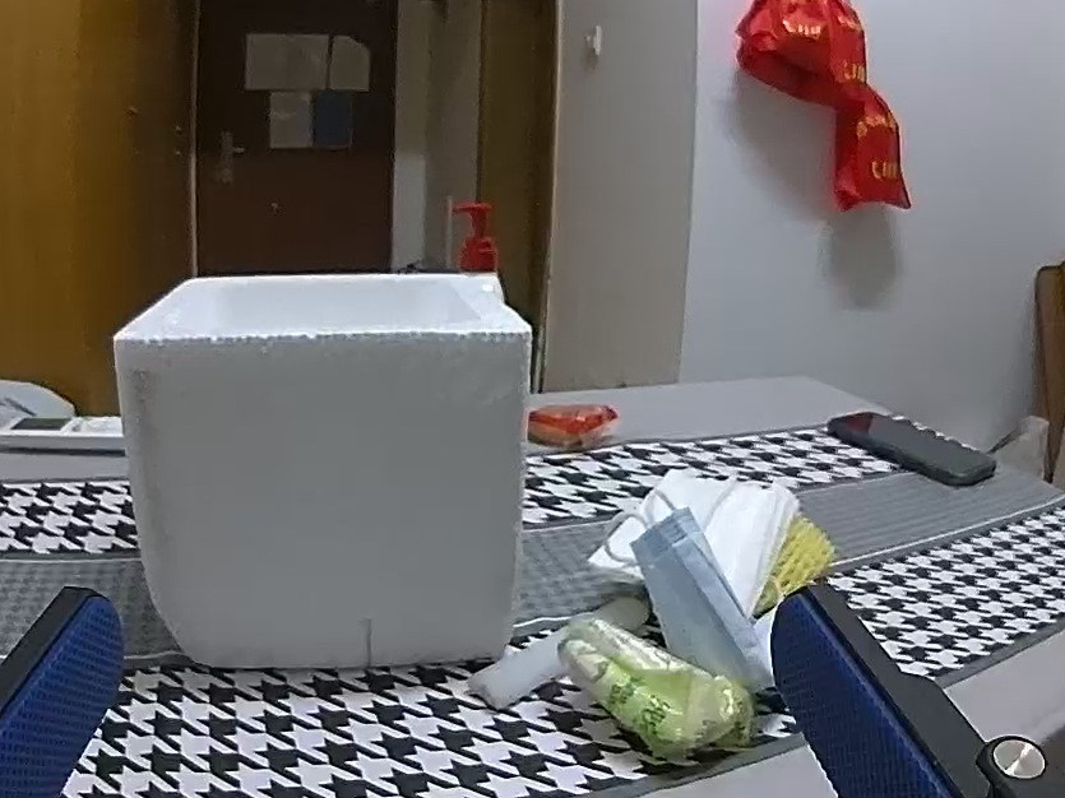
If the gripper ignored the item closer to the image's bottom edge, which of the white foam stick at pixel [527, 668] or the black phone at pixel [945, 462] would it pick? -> the black phone
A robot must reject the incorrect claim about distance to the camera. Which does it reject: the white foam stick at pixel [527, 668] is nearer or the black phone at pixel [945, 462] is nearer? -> the black phone is nearer
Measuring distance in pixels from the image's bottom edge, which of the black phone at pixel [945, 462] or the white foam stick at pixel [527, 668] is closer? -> the white foam stick
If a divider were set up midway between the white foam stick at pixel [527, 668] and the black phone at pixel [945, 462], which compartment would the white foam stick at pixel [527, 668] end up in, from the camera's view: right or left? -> left
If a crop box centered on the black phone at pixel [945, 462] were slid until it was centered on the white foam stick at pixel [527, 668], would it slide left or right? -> left
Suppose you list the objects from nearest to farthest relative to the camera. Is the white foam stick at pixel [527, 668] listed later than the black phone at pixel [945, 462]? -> no
